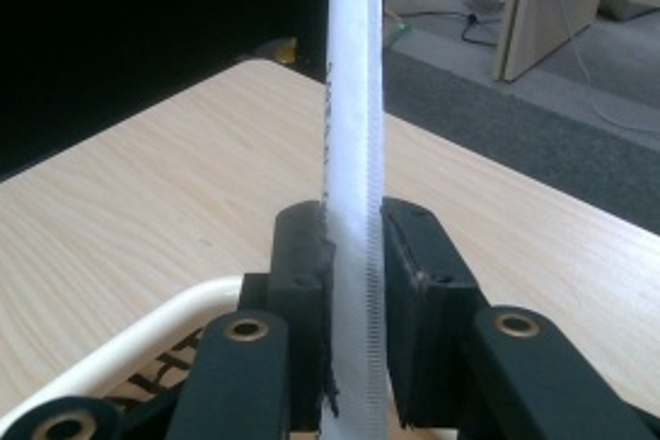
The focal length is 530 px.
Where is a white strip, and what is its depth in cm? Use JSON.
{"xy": [354, 97], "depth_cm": 11.5}
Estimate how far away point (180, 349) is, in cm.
14.9
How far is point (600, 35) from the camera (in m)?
1.898
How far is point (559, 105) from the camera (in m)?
1.600
